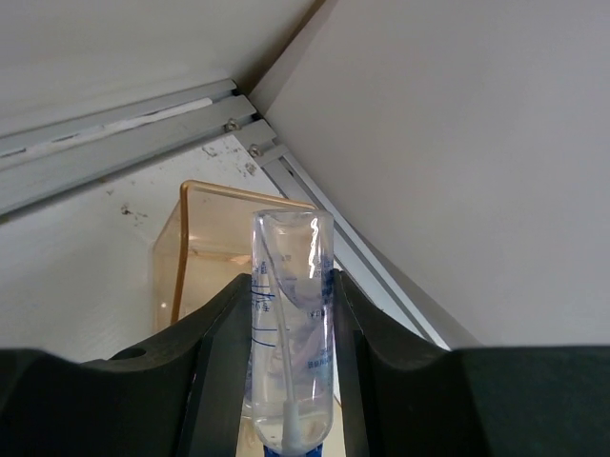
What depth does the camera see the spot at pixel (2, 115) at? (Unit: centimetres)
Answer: 20.8 cm.
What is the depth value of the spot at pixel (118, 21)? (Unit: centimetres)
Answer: 19.8 cm.
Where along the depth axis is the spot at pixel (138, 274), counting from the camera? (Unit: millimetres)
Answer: 210 mm.
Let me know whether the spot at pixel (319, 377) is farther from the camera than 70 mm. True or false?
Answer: True.
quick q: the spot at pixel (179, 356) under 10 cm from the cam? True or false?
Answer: True.
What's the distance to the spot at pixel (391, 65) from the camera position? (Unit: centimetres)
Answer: 29.8 cm.
